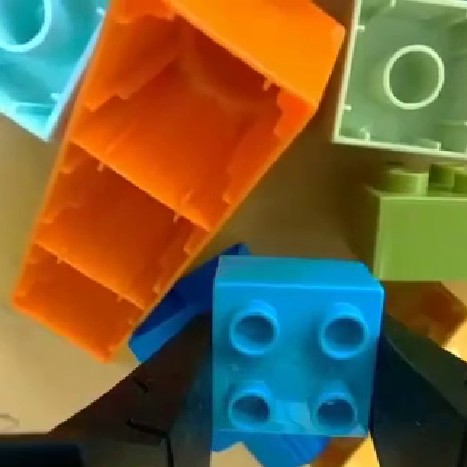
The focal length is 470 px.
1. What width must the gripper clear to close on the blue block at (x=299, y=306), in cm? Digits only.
3.0
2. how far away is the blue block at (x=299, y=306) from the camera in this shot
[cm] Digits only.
8.7
